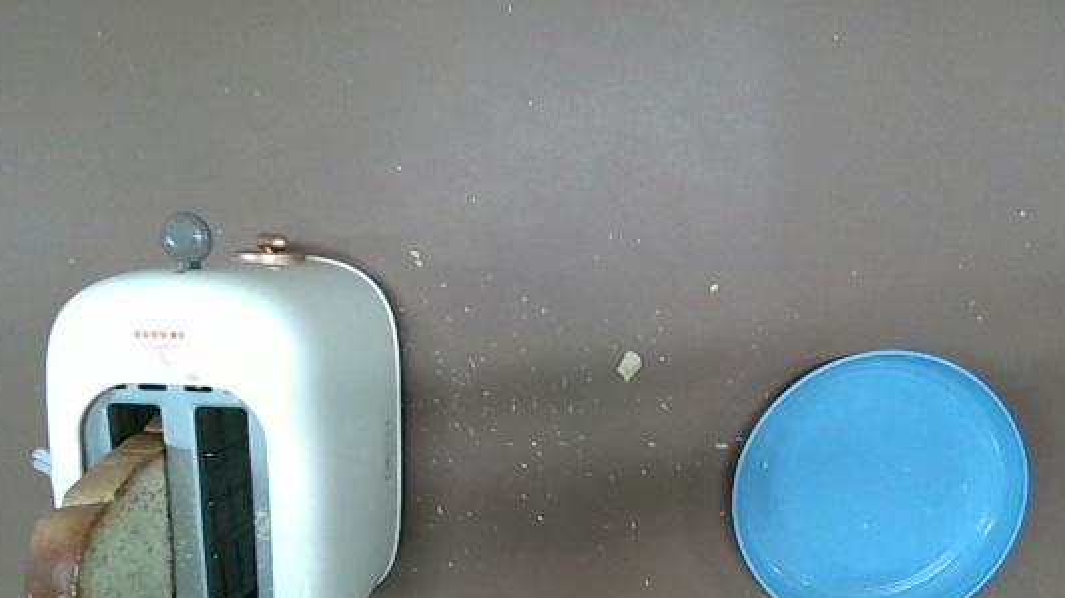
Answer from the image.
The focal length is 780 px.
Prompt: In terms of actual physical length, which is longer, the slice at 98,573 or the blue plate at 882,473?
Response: The blue plate

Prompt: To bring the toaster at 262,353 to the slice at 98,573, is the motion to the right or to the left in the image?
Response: Left

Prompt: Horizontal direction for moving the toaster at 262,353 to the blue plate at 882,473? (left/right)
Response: Right

